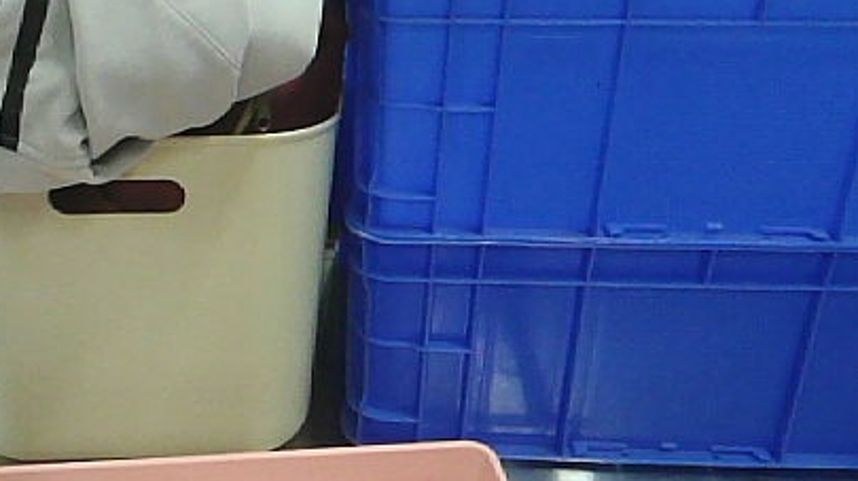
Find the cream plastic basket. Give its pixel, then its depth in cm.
(168, 301), 62.6 cm
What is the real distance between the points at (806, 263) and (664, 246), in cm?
9.0
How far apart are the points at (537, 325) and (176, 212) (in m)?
0.233
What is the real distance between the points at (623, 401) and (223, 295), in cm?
27.0
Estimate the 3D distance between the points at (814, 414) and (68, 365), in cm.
47.6
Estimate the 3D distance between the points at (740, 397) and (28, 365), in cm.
45.0
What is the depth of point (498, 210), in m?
0.609
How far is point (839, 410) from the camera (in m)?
0.664
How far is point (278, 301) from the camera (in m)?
0.631
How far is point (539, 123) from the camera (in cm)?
58.7
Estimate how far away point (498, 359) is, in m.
0.656
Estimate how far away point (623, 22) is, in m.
0.562
